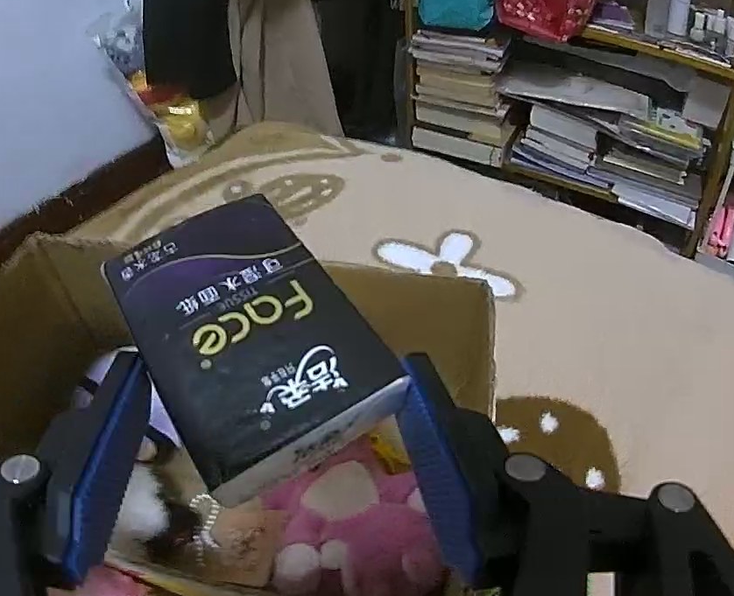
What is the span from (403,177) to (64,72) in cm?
92.6

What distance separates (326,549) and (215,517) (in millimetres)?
89

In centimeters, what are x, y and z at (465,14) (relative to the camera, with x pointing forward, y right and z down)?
(90.0, 20.2, -51.7)

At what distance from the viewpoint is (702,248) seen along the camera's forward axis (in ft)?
3.13

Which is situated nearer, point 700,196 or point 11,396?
point 11,396

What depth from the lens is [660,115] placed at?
921 mm

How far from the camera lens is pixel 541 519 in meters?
0.07

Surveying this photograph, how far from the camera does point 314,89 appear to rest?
1.09 m

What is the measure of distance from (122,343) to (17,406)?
0.278 ft

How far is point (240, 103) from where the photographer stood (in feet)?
3.62

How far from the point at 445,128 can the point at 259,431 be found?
1.10 metres

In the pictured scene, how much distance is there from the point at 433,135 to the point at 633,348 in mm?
879

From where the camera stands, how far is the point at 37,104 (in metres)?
0.97

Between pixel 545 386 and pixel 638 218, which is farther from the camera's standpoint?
pixel 638 218

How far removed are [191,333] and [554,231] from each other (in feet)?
1.30

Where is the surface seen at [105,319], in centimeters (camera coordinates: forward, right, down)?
(30.6, -16.0, 1.7)

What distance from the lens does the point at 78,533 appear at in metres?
0.07

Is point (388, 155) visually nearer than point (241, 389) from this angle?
No

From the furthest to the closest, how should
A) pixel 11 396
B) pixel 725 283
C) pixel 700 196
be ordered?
1. pixel 700 196
2. pixel 725 283
3. pixel 11 396

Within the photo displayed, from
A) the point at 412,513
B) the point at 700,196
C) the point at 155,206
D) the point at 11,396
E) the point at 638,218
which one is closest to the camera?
the point at 412,513

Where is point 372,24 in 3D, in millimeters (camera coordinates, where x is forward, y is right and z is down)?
(1094, 29, -604)

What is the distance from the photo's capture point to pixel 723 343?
0.35m

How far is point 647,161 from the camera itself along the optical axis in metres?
0.97
